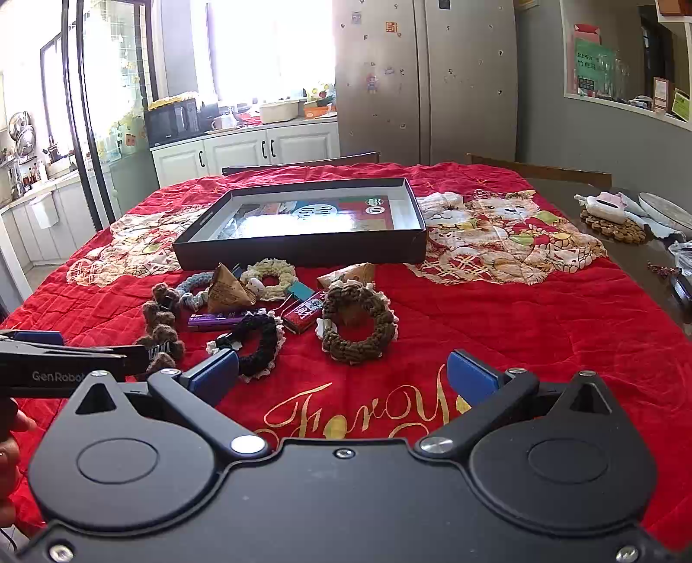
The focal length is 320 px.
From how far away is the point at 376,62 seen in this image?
1.259m

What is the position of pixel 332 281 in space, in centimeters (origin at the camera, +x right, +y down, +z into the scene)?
(-1.0, 0.8, 29.8)

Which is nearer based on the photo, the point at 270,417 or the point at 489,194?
the point at 270,417

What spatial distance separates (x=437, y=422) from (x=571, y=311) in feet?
0.643

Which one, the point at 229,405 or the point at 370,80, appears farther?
the point at 370,80

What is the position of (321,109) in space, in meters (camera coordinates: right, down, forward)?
(-0.143, -1.031, 1.847)

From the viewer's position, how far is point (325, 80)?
6.397 ft

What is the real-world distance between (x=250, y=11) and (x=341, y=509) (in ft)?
8.853

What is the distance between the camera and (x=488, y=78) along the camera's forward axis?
4.069 feet

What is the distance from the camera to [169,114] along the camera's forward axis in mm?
1757

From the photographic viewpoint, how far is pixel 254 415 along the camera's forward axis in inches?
8.15

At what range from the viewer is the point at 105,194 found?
1581mm

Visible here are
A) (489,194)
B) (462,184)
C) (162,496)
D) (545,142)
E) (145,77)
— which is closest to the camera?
(162,496)

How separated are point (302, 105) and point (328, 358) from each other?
203.3cm

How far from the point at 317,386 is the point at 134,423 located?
18.2cm

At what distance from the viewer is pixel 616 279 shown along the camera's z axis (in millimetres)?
295

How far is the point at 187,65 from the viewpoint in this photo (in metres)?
1.882

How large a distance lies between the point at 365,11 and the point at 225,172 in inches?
41.16

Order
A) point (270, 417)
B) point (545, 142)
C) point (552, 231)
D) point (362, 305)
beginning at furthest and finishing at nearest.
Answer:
point (545, 142) > point (552, 231) > point (362, 305) > point (270, 417)

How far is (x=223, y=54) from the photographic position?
75.88 inches

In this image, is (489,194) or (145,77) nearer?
(489,194)

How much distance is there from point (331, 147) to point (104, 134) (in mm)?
1544

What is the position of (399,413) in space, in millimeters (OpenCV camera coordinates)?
(38, 96, 203)
